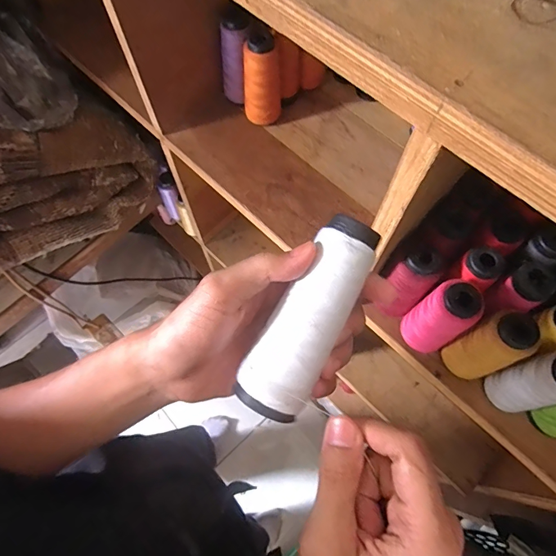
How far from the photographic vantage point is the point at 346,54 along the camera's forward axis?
21.0 cm

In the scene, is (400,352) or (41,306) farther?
(41,306)

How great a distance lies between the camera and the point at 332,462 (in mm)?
193

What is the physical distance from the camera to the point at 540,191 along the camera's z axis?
0.183m

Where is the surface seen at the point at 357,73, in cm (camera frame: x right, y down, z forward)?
(4.2, -10.9, 21.4)

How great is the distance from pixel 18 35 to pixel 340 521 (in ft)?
2.437

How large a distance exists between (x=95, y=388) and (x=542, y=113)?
0.286 meters

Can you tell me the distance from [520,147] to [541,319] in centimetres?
22.8

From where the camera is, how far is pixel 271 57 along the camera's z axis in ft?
1.492

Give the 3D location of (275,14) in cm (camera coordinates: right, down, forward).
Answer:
(-0.1, -15.0, 22.8)

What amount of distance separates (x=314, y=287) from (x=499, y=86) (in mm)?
130

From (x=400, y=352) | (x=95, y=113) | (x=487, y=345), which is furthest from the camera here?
(x=95, y=113)

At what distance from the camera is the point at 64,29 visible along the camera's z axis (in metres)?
0.657

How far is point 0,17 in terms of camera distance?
55.7 cm

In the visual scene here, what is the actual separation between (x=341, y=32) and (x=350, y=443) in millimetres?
207

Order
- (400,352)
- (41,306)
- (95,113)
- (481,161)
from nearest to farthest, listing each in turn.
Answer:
(481,161), (400,352), (95,113), (41,306)

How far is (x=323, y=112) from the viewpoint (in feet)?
1.806

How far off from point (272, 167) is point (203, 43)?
0.166 metres

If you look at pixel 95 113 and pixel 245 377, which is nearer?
pixel 245 377

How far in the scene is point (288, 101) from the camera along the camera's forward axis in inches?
21.26

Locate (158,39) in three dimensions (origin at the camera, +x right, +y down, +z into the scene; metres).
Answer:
(-0.133, -0.267, 0.449)

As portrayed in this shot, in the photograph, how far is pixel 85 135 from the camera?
0.586m

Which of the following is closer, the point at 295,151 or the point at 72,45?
the point at 295,151
